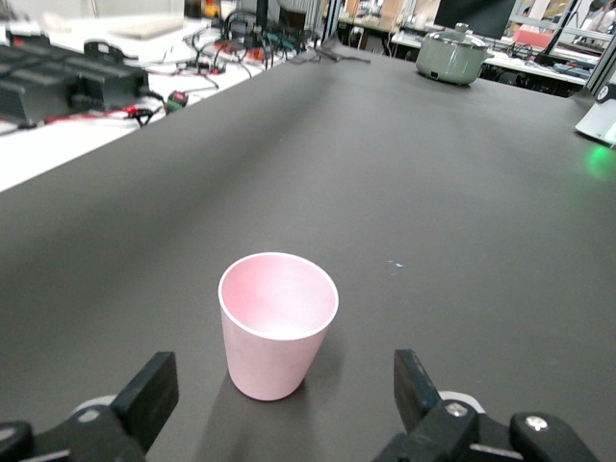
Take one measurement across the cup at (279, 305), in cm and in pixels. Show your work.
Real size ≈ 10.0 cm
Edges: (273, 252), (290, 393)
Size in the image = √((290 - 273)² + (393 - 252)²) = 142 px
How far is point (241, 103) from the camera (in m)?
0.79
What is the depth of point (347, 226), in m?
0.47
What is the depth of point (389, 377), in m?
0.29
